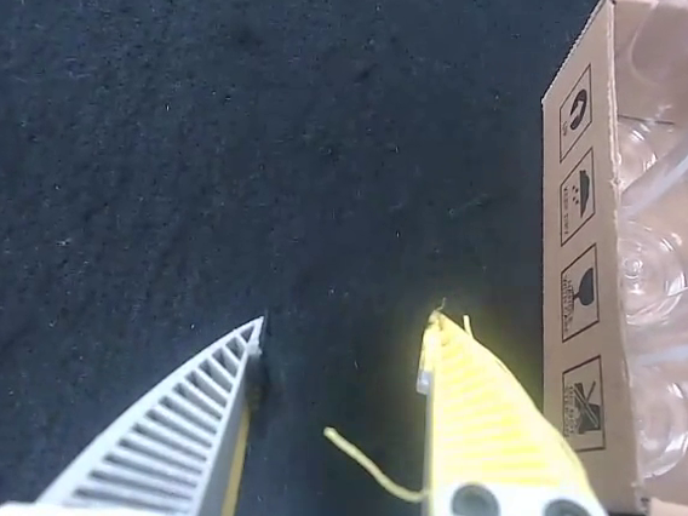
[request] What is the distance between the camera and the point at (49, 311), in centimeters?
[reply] About 19.3 cm
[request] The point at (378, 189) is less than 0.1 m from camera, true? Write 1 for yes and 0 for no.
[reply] 0
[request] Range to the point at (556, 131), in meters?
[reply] About 0.209 m
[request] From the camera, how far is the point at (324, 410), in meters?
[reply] About 0.177 m
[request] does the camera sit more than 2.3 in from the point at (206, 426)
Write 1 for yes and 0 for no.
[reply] 1
